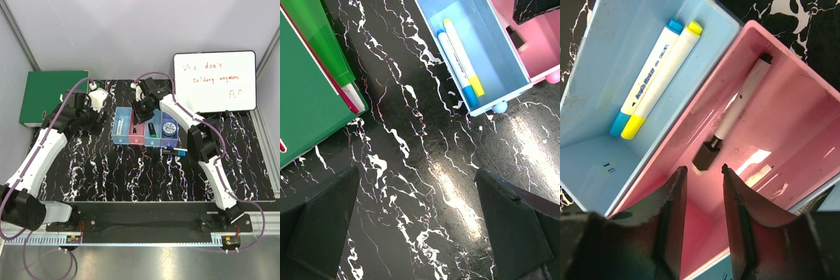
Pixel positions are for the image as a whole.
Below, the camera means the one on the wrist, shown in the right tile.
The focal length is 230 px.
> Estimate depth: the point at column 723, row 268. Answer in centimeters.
20.4 cm.
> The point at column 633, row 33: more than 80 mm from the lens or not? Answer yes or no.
Yes.
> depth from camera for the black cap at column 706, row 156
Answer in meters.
0.189 m.
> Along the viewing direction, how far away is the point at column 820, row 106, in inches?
6.1 in.
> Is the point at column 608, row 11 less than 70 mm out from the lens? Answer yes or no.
No.
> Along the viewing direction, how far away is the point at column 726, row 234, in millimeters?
161 mm.
